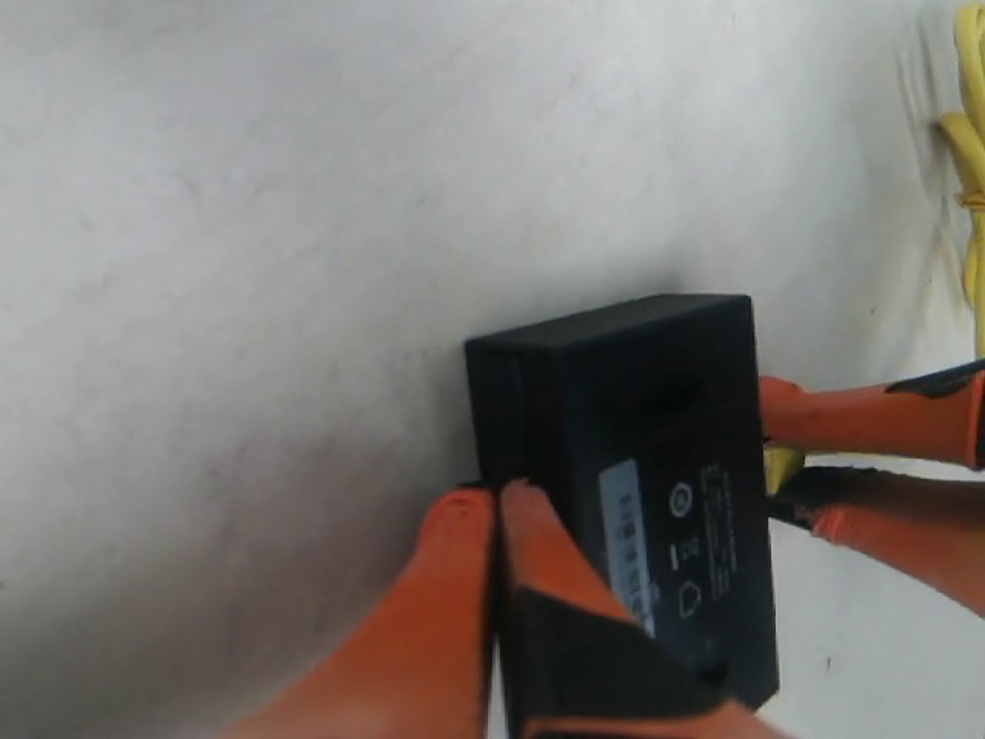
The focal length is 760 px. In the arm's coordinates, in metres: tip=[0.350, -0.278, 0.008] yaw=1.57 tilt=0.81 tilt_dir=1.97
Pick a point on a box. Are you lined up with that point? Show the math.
Box: at (633, 416)
Spot straight below the gripper: (456, 522)
Gap right in the image ≈ 0.017 m
Gap up in the image ≈ 0.018 m
Image right, in the arm's axes = (cos(yaw), sin(yaw)) = (cos(1.57), sin(1.57)) = (0.001, 1.000)
Image up, in the arm's axes = (-sin(yaw), cos(yaw)) = (-1.000, 0.001)
Move = gap right * image right + gap up * image up = 0.017 * (0.001, 1.000) + 0.018 * (-1.000, 0.001) = (-0.018, 0.017) m
Target = tip + move = (0.350, -0.278) + (-0.018, 0.017) = (0.332, -0.261) m
Length of the move = sqrt((-0.018)^2 + 0.017^2) = 0.025 m
Lined up (within 0.02 m)? 0.025 >= 0.02, so no
